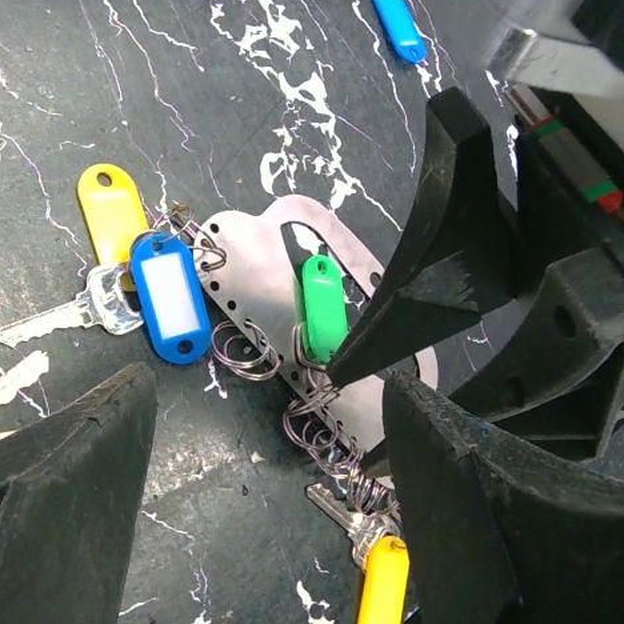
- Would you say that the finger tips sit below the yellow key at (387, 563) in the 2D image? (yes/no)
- No.
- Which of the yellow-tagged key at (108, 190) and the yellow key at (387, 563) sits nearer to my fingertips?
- The yellow-tagged key.
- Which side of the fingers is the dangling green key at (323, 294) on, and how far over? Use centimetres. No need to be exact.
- About 2 cm right, I think.
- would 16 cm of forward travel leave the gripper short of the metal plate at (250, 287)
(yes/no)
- No
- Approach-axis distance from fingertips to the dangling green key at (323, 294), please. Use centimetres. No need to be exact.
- Roughly 8 cm ahead of the tips.
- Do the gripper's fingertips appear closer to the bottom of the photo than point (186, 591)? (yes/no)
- No.
